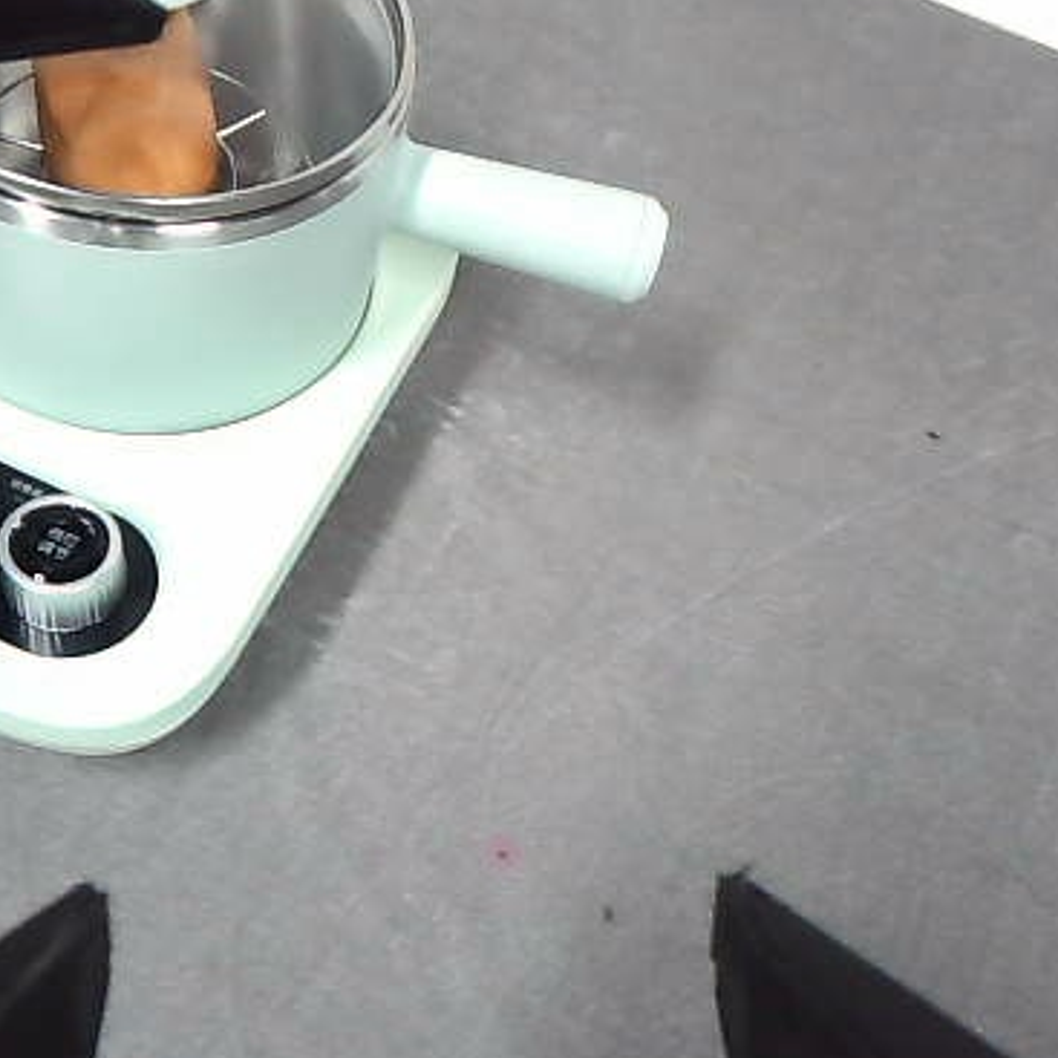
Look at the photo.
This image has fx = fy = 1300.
What does the pot handle at pixel (x=569, y=229) measure across?
=> 2.8 cm.
From the image, estimate how long the pot handle at pixel (x=569, y=229) really is.
=> 7.9 cm.
What distance is the pot handle at pixel (x=569, y=229) from the camera at?
=> 38.3 cm.
Measure the straight-line distance from the pot handle at pixel (x=569, y=229) to the orange-brown potato at pixel (x=128, y=113).
=> 12.9 cm.
